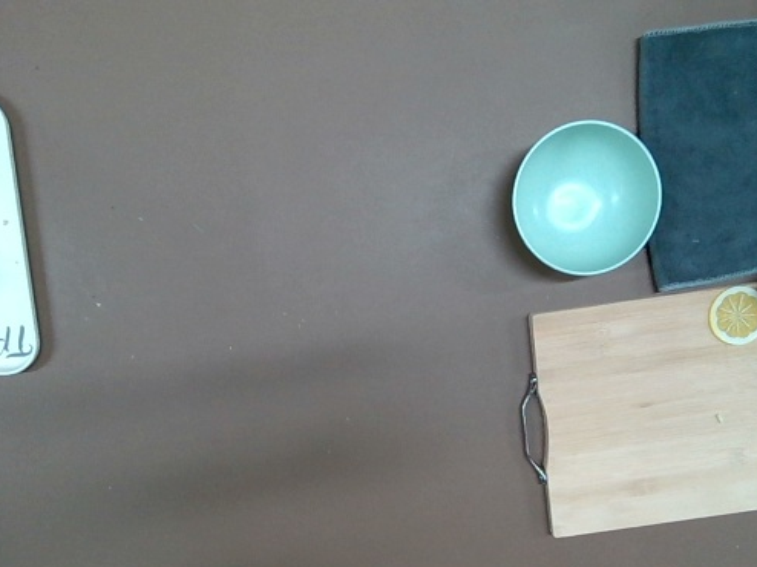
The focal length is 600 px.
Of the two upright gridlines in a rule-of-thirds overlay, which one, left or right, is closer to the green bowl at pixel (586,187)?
right
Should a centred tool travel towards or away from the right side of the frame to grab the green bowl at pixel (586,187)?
towards
